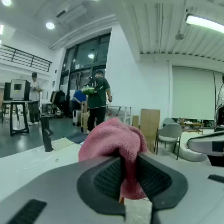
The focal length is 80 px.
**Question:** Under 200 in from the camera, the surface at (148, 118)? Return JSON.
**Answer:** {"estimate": true}

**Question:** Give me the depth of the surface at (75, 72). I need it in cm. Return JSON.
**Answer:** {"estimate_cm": 435.5}

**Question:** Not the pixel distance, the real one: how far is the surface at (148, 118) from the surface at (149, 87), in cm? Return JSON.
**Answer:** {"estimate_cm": 105.4}

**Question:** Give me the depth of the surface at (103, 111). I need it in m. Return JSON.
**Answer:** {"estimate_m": 2.059}

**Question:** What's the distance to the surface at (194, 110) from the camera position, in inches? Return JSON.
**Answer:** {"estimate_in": 79.5}

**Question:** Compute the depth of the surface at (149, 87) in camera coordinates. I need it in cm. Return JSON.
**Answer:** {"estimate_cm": 257.2}

